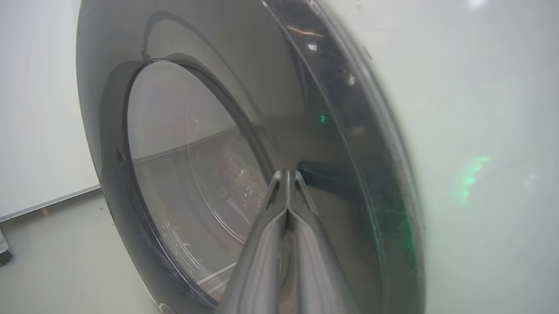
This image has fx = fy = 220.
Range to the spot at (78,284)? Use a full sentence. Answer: In this image, the depth of the spot at (78,284) is roughly 58.1 centimetres.
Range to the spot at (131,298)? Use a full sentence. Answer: In this image, the depth of the spot at (131,298) is roughly 56.7 centimetres.
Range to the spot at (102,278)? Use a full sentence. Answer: In this image, the depth of the spot at (102,278) is roughly 60.6 centimetres.
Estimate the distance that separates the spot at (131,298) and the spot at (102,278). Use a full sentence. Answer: The distance of the spot at (131,298) from the spot at (102,278) is about 12.7 centimetres.
